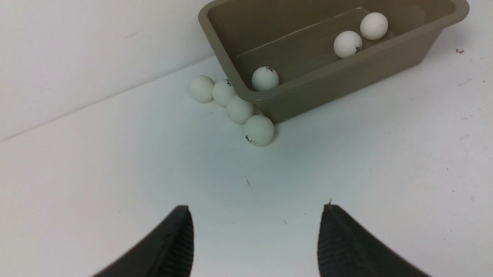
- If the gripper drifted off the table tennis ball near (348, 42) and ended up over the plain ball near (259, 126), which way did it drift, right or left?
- left
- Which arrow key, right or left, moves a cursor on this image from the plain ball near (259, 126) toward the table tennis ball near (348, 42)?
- right
